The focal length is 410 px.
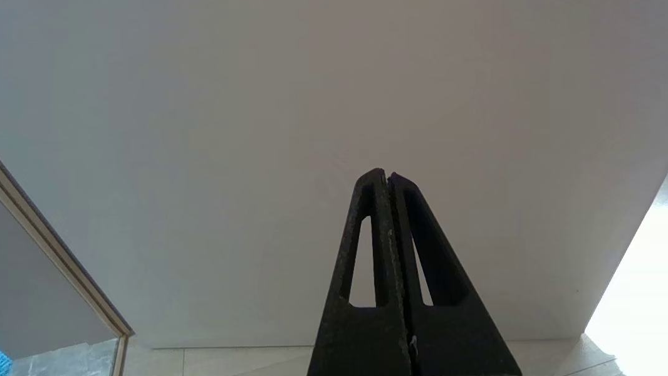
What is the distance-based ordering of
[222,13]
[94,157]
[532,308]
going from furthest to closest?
[532,308] → [94,157] → [222,13]

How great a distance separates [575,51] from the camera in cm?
45.3

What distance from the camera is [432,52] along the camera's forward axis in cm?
46.2

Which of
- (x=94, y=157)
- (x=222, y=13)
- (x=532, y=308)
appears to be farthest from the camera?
(x=532, y=308)

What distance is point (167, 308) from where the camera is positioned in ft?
2.630

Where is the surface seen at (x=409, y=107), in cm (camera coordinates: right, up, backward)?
(9.4, 9.9, -50.7)

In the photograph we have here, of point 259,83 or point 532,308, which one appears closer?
point 259,83

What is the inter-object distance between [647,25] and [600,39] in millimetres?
48

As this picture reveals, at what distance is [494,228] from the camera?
62.8cm

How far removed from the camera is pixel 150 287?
761 millimetres

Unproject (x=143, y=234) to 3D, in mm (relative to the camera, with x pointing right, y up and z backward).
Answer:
(-309, -76, -670)

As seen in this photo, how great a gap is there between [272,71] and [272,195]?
193 millimetres

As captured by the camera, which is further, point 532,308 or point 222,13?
point 532,308

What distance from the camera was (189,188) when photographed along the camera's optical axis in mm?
606

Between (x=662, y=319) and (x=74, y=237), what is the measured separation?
116.0cm

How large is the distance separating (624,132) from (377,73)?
0.333m

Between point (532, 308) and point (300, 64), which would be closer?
point (300, 64)

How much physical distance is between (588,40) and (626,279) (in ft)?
2.349

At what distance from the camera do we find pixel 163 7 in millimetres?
446

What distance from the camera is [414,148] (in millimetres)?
544

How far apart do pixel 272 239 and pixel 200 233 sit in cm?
11.5

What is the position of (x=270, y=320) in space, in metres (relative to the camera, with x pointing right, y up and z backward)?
(-0.128, -0.268, -0.816)

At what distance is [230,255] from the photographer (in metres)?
0.695
